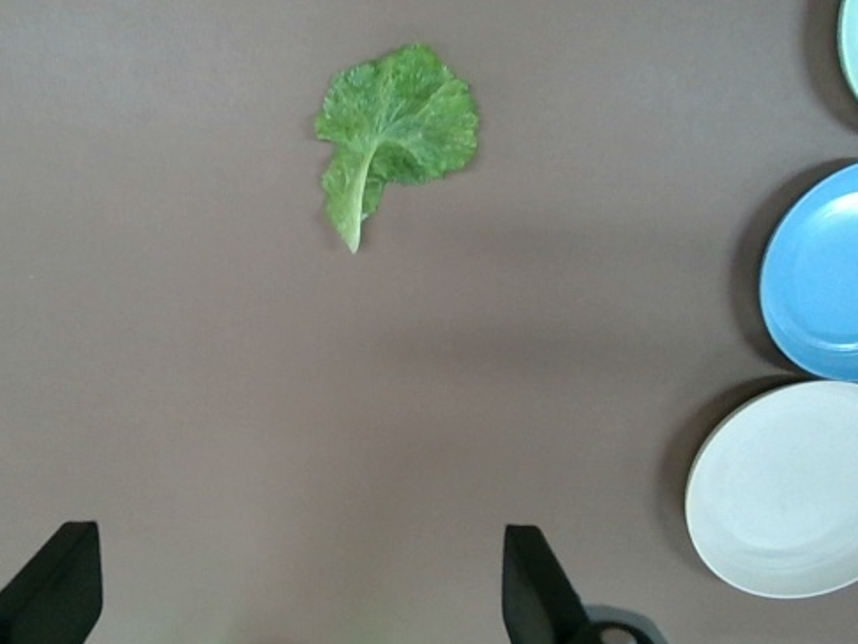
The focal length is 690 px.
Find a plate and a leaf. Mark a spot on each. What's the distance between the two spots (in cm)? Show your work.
Plate: at (795, 496), depth ≈ 65.5 cm
Leaf: at (399, 120), depth ≈ 55.9 cm
Offset across the image ≈ 51.5 cm
Depth offset = 65.5 - 55.9 = 9.6 cm
Total distance = √(offset across the image² + depth offset²) = √(51.5² + 9.6²) = 52.4 cm
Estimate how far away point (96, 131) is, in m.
0.576
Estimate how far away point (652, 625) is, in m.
0.702
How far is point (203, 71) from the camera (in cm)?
56.4
